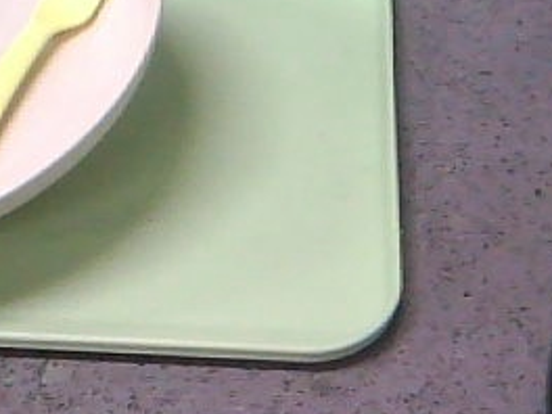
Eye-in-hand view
The depth of the tray @ (249, 208) is 16.8 inches.
The camera is separated from point (3, 268) by 15.9 inches.
The estimated distance from point (82, 402) to the tray @ (249, 208) is 4.3 inches.
The distance between the camera and point (93, 107) comes out to 16.2 inches.
Point (218, 30) has a depth from the camera of 20.5 inches.
The Euclidean distance from point (93, 107) to point (3, 268) measures 2.9 inches.
Along the camera's viewing axis, point (82, 402) is 14.3 inches out.
